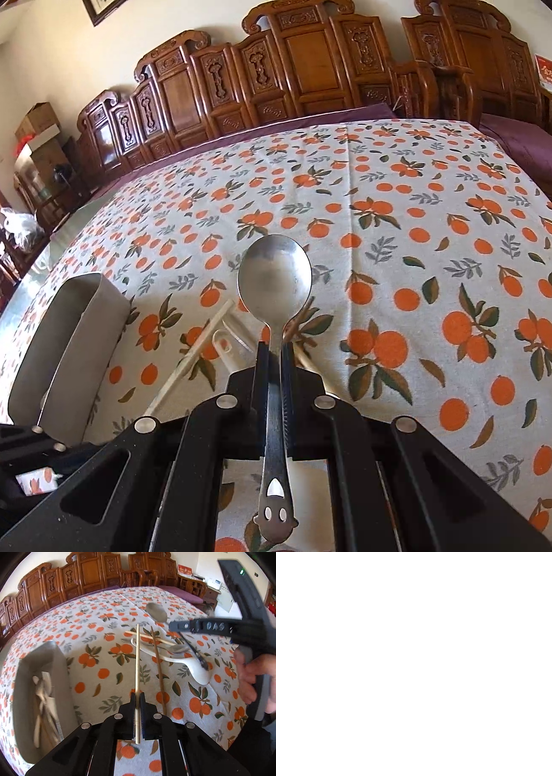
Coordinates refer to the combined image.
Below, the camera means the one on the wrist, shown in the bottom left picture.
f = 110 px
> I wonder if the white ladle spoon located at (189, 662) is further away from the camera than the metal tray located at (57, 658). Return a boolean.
True
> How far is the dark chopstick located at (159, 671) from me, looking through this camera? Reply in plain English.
About 181 millimetres.
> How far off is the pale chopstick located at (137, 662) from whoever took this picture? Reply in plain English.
Looks like 154 millimetres.
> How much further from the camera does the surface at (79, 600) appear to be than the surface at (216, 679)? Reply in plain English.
Just about 237 millimetres.
